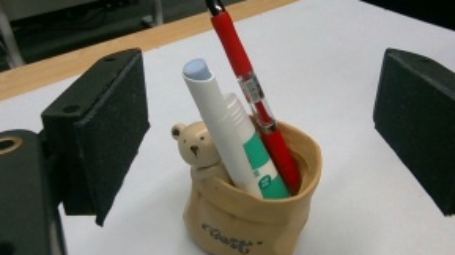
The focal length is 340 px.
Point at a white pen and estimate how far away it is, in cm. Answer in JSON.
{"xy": [199, 77], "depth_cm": 14.4}
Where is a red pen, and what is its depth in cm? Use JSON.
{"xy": [222, 21], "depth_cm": 19.9}
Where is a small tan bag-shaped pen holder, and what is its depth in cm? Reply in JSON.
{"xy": [246, 229], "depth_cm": 19.2}
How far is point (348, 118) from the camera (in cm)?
35.8
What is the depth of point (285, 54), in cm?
47.0
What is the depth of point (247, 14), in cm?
62.1
